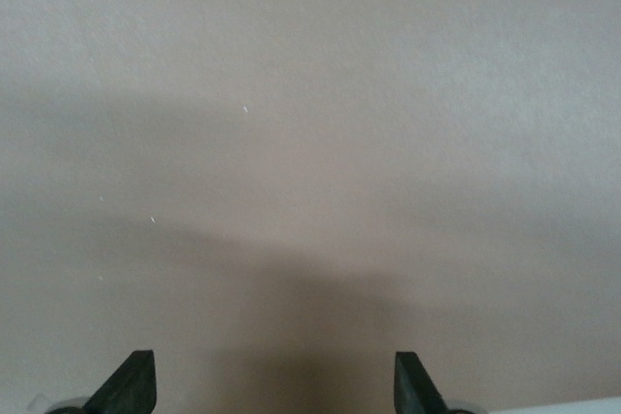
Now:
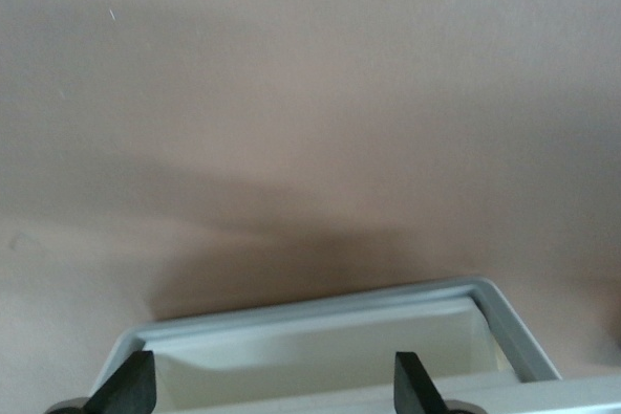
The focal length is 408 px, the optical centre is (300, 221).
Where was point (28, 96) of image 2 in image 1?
[72, 281]
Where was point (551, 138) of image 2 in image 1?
[528, 320]
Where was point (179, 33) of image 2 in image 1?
[209, 236]
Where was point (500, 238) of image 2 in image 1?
[493, 405]
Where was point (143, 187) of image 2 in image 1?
[163, 357]
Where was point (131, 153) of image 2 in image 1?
[156, 329]
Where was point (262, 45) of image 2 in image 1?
[278, 246]
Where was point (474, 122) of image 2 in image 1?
[460, 307]
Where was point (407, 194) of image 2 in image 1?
hidden
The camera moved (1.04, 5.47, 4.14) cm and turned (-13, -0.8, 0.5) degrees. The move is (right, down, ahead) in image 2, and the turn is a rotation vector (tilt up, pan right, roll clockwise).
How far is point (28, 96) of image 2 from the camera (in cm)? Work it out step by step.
Match in image 1: (72, 281)
Lens distortion: small
Without the rotation = (72, 281) rotated by (13, 0.8, -0.5) degrees = (81, 190)
Disparity in y = 190 - 96 = 94 px
Pixels from centre = 190 - 221 = -31 px
Depth = (focal length · move down - pixels from centre · move ahead) / disparity = (408 · 5.47 - (-31) · 4.14) / 94 = (2231.76 - (-128.34)) / 94 = 2360.1 / 94 = 25.1 cm
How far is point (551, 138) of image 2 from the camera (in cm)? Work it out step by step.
Match in image 1: (528, 320)
Lens distortion: small
Without the rotation = (528, 320) rotated by (13, 0.8, -0.5) degrees = (530, 224)
Disparity in y = 224 - 138 = 86 px
Pixels from centre = 224 - 221 = 3 px
Depth = (focal length · move down - pixels from centre · move ahead) / disparity = (408 · 5.47 - 3 · 4.14) / 86 = (2231.76 - 12.42) / 86 = 2219.34 / 86 = 25.8 cm
